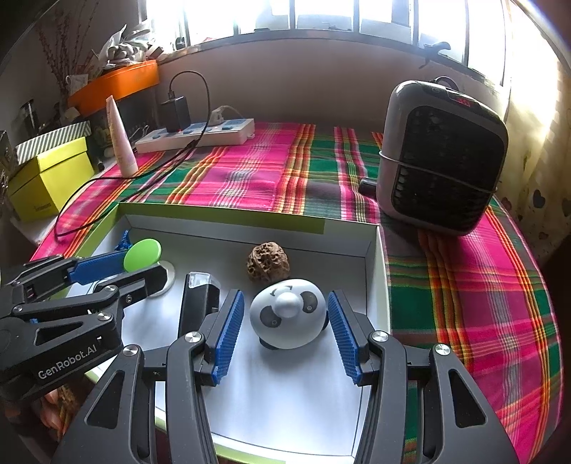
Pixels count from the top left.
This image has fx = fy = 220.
Input: Compared with the left side of the image, does the right side show less or more of the grey fan heater?
Output: more
Input: Which of the image's two halves, left or right, should you print if you want the green-topped white knob out of the print?
Output: right
Input: Once the photo is flipped top to bottom, which side of the frame holds the green-topped white knob, right or left?
Output: left
Input: Camera's view: is rightward or leftward the way to push the grey fan heater so it ends up touching the walnut?
Output: leftward
